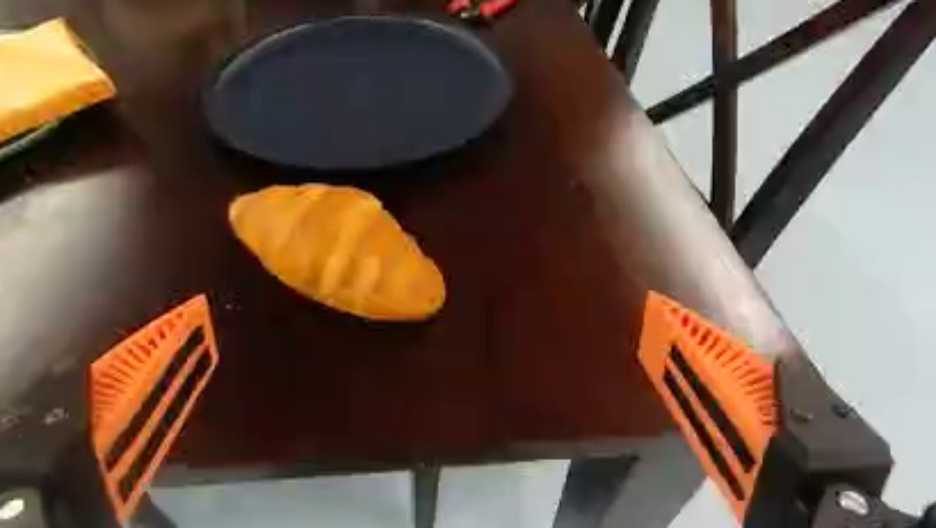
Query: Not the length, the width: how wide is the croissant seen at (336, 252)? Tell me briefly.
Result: The width of the croissant seen at (336, 252) is 65 millimetres.
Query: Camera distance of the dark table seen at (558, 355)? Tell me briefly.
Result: The distance between the lens and the dark table seen at (558, 355) is 279 millimetres.
